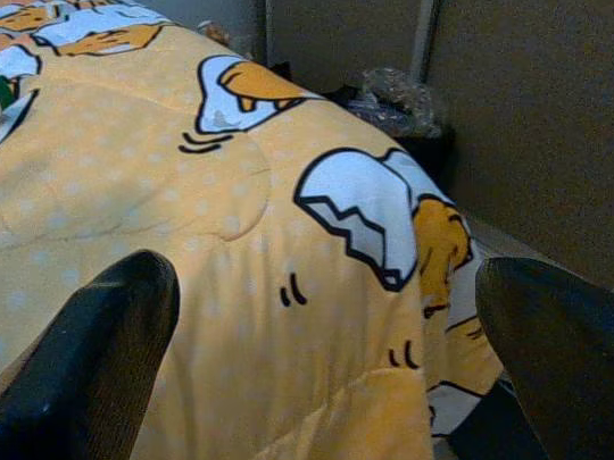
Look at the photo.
Query: What's the camera depth reading for point (21, 282)? Measure in centimeters. Leave out the unit.
Result: 25.0
Query: What distance is point (406, 49) from the camera at? Measure in centimeters. Leave out the unit.
Result: 105.8
Query: How far off is point (449, 241) from whoever took this picture? Measure in centimeters. Leave out the unit.
Result: 42.4
Query: How far back from the lens is point (349, 118)? Measure in centimeters. Leave out the unit.
Result: 41.2
Query: I'd like to know how much farther point (221, 193) is than point (582, 436) from where the camera is. Measure in centimeters. Leave out the unit.
Result: 23.8
Query: How far is point (532, 322) from where the picture was taken? Measure in centimeters. Leave out the unit.
Result: 8.5
Query: distance from point (532, 322) to point (449, 241)? Measure in centimeters. Leave out the unit.
Result: 35.1
